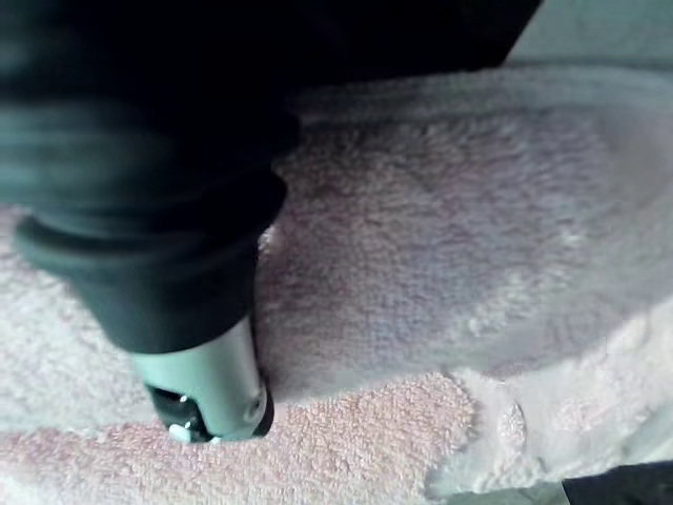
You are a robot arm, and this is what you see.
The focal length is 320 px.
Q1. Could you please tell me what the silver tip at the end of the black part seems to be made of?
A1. It seems to be metal.

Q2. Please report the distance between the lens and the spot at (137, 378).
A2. 10.6cm.

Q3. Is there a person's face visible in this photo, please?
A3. No, there isn't.

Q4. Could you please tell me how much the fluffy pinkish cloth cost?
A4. Sorry, the photo can't tell me that.

